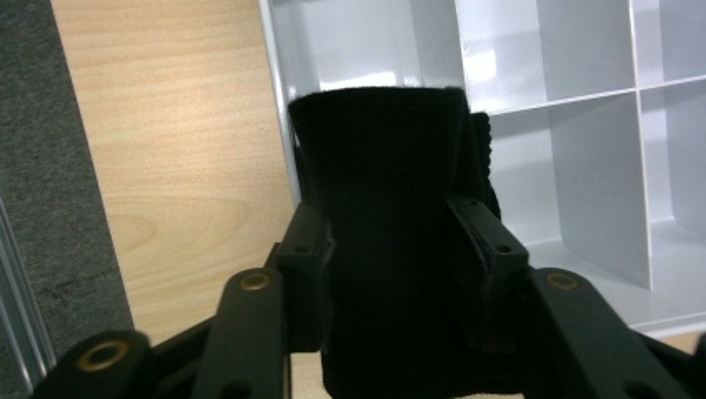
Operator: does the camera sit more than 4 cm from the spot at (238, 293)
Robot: yes
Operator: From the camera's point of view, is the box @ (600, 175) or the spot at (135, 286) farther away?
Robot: The more distant is the spot at (135, 286).
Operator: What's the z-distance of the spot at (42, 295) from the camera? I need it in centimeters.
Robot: Estimated at 77.7 cm.
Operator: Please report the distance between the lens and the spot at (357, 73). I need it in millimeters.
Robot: The spot at (357, 73) sits about 174 mm away.
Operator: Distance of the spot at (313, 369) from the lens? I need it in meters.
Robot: Roughly 0.195 m.
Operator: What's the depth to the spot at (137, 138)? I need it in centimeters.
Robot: The camera is 17.4 cm from the spot at (137, 138).
